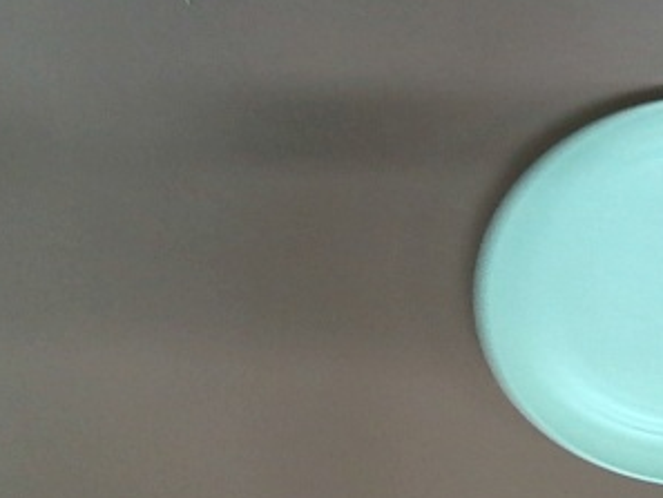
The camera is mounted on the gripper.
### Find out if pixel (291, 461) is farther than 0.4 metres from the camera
Yep.

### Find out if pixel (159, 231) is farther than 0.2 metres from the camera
Yep.

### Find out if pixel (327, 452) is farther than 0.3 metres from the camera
Yep.

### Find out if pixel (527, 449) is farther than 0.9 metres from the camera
Nope.

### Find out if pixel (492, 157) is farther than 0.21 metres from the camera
Yep.

